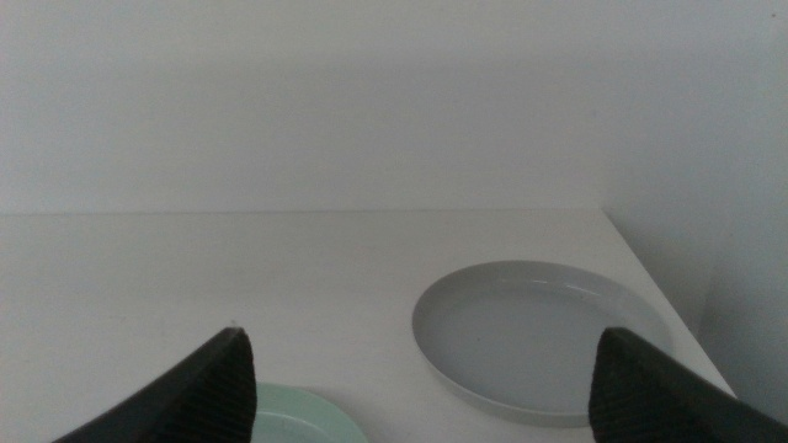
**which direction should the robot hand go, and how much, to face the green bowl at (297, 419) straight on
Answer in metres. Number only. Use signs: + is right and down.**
(-0.066, 0.163)

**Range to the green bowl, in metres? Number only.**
0.349

